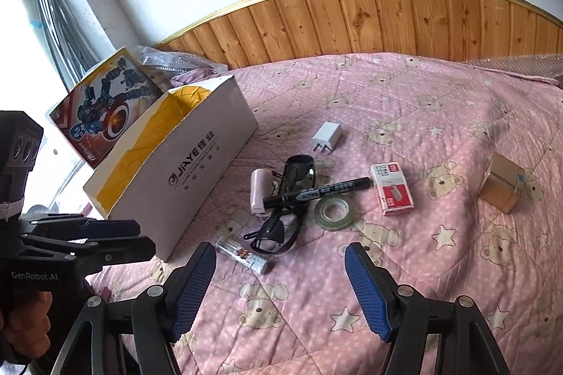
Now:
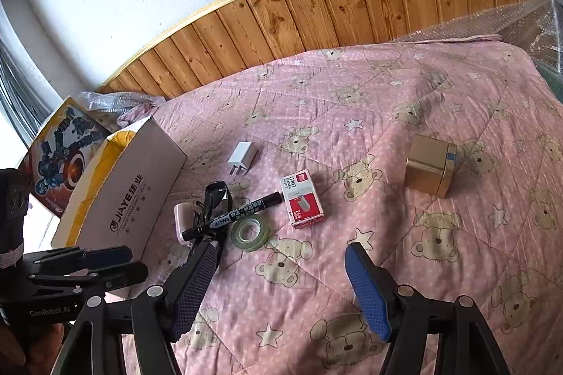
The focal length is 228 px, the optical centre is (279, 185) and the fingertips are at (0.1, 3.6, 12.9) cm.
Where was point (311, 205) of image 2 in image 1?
[402, 195]
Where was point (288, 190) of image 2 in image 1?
[381, 177]
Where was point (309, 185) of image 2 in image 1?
[401, 176]
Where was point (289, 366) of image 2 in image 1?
[368, 352]
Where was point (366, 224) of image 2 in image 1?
[450, 222]
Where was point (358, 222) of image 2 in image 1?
[442, 219]
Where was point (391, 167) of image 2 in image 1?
[470, 176]
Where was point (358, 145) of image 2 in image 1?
[440, 151]
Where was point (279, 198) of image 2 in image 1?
[367, 183]
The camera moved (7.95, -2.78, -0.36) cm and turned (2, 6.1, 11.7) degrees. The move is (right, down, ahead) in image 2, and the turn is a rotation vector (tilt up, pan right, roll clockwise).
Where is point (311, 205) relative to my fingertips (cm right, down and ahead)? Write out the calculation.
Match in image 1: (402, 195)
Lens distortion: too large to triangulate
Depth ≈ 24.8 cm
Right of the camera = (x - centre x) * depth / focal length = (311 - 279) * 24.8 / 228 = 3.5 cm
Down from the camera = (y - centre y) * depth / focal length = (205 - 185) * 24.8 / 228 = 2.2 cm
Offset = (right, down, depth) - fingertips = (3.5, 2.2, 24.8) - (0.1, 3.6, 12.9) = (3.4, -1.4, 11.9) cm
If I closed now, would that point be between the fingertips? no
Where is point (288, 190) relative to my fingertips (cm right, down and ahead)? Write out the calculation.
Match in image 1: (381, 177)
Lens distortion: too large to triangulate
Depth ≈ 26.9 cm
Right of the camera = (x - centre x) * depth / focal length = (288 - 279) * 26.9 / 228 = 1.1 cm
Down from the camera = (y - centre y) * depth / focal length = (190 - 185) * 26.9 / 228 = 0.6 cm
Offset = (right, down, depth) - fingertips = (1.1, 0.6, 26.9) - (0.1, 3.6, 12.9) = (1.0, -3.0, 14.0) cm
If I closed now, would that point be between the fingertips? no
